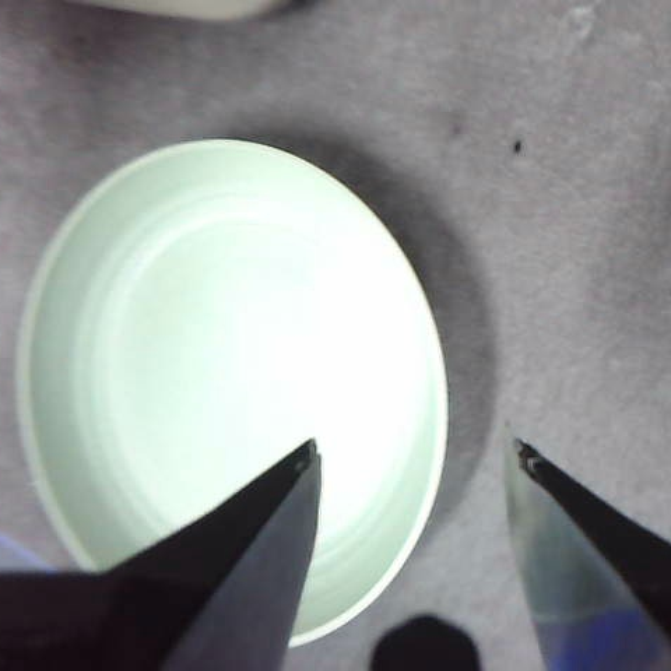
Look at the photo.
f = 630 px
how far sideways is the plate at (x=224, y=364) from the tool tip
Give it in cm.
Answer: left: 8.3 cm
How far past the fingertips, in the pointing direction, is the plate, in cm?
Answer: 13.7 cm
